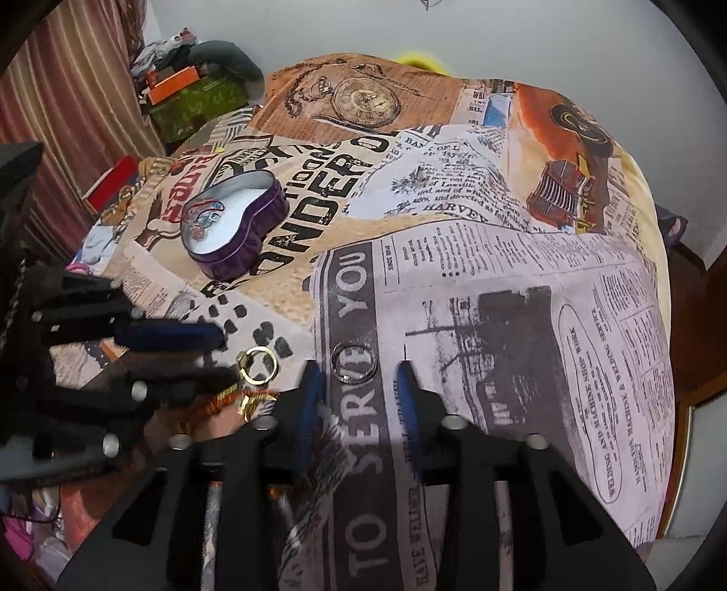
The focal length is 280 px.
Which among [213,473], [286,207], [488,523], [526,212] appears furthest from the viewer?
[286,207]

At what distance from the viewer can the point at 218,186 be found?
23.4 centimetres

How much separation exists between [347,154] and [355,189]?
2.40 inches

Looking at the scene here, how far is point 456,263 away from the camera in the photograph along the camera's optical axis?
0.15 metres

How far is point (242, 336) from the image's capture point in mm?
140

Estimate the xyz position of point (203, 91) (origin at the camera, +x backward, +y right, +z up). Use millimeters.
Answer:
(-1025, -809, 1120)

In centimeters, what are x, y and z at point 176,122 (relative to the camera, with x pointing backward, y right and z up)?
(-111.2, -100.4, 100.6)

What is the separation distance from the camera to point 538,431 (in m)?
0.11

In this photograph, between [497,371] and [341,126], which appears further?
[341,126]

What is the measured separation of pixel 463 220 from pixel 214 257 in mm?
178

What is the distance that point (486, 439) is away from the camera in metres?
0.07

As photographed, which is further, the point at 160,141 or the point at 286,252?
the point at 160,141

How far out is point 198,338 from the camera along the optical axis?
12.7cm

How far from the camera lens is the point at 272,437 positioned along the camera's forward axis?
73 mm

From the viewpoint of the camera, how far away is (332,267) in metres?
0.15

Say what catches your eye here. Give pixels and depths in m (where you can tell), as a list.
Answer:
- printed newspaper-pattern cloth (499, 282): 0.148 m
- silver ring (354, 362)
- gold ring (256, 363)

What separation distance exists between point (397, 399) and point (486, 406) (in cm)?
4.5

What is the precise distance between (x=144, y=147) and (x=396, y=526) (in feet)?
6.50
